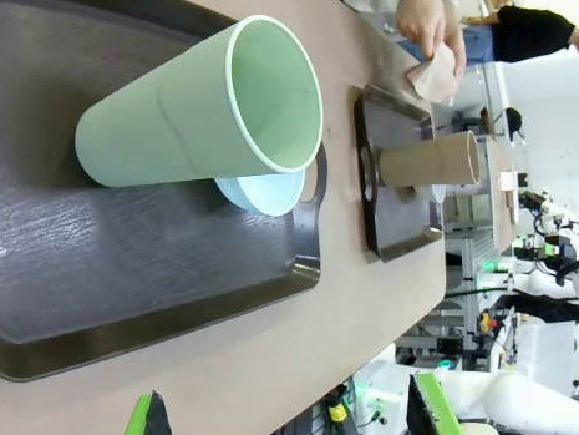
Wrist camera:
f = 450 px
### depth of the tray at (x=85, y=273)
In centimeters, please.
30.9 cm

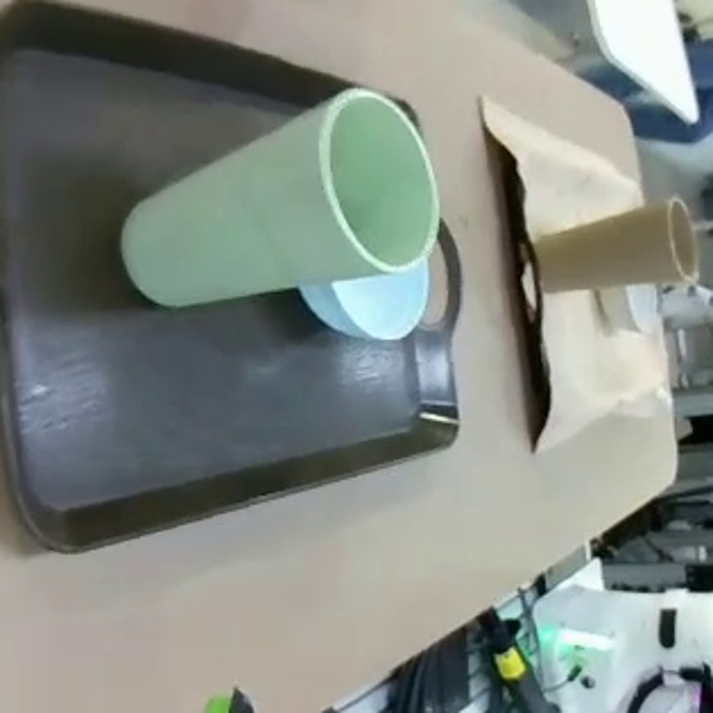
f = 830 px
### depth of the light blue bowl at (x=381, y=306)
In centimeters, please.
53.9 cm

